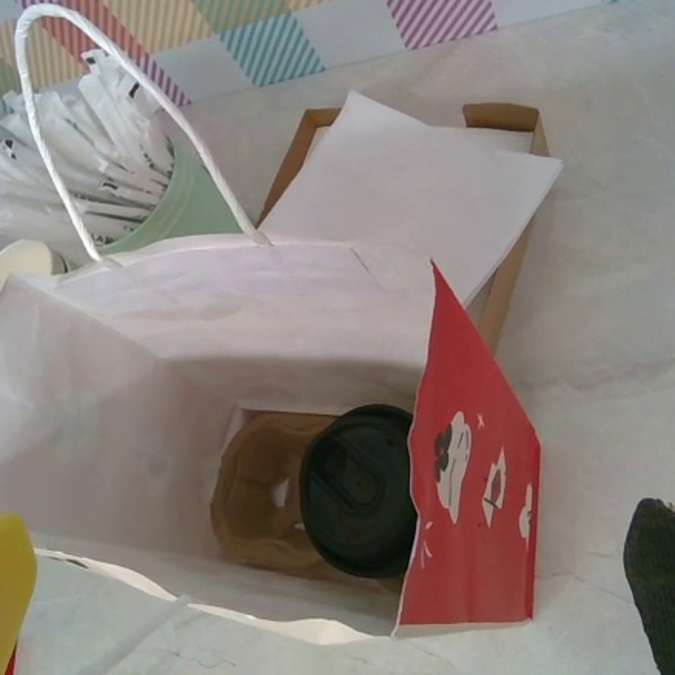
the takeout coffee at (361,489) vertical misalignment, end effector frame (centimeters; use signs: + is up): -14.6
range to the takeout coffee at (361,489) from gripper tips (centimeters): 22.6
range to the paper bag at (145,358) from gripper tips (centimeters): 29.1
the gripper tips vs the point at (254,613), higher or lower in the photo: higher
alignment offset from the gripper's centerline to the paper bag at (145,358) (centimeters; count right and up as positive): [-10.9, -11.2]
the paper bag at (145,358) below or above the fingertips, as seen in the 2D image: above
